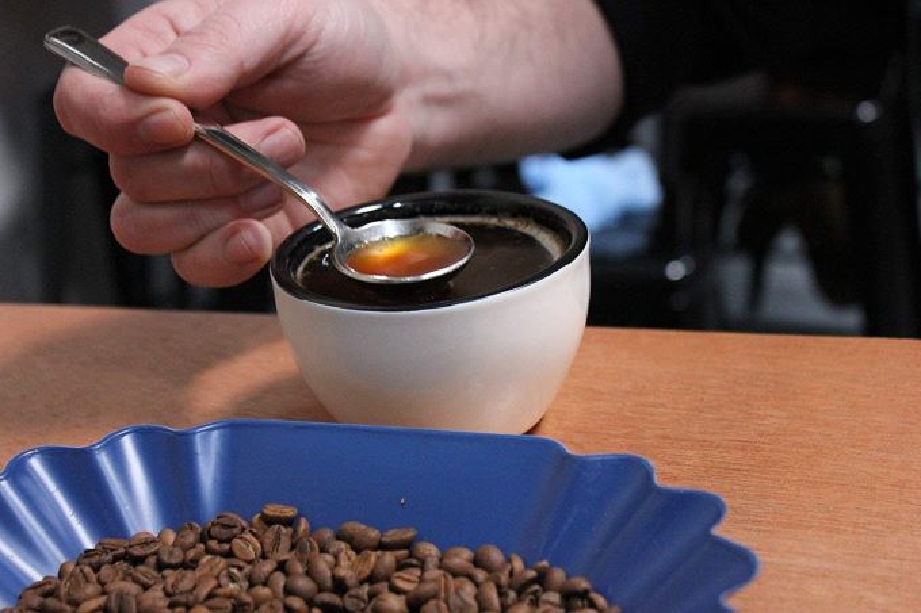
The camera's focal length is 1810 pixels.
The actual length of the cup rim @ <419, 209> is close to 9.5 cm.
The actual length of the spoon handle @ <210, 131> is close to 11.4 cm.
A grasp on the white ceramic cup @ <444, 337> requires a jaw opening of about 8.4 cm.
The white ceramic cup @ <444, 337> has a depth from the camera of 50.5 cm.
